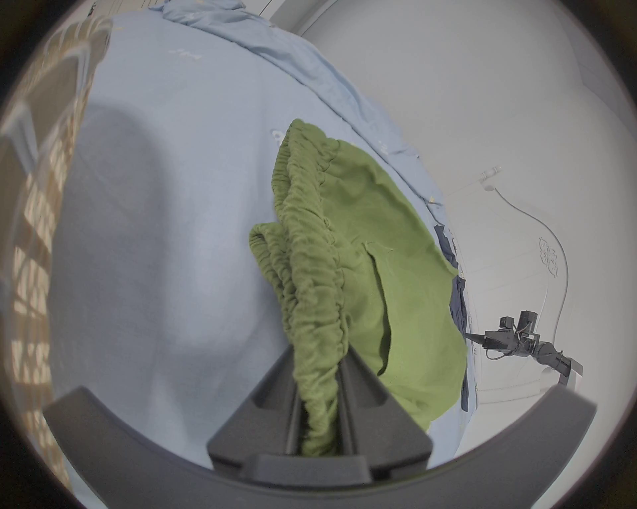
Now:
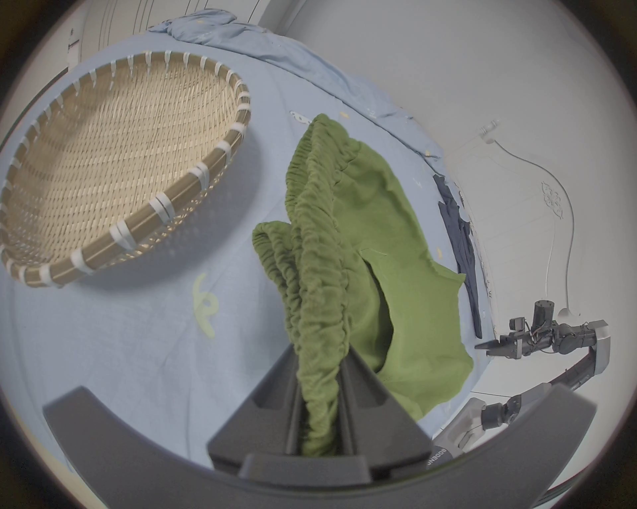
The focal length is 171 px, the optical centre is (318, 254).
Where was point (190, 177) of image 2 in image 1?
moved
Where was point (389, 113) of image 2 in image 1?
[401, 150]
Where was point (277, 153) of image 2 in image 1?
[213, 244]
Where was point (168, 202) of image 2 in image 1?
moved
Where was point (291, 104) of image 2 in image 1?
[278, 118]
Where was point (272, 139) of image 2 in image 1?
[211, 197]
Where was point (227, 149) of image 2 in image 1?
moved
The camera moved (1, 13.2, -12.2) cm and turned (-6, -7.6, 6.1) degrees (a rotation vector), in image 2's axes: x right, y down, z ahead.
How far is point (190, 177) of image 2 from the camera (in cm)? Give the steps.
Same point in image 1: it moved, so can't triangulate
Depth: about 7.8 cm
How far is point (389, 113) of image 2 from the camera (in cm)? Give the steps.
Same point in image 1: (401, 150)
Lens distortion: too large to triangulate
Depth: about 51.0 cm
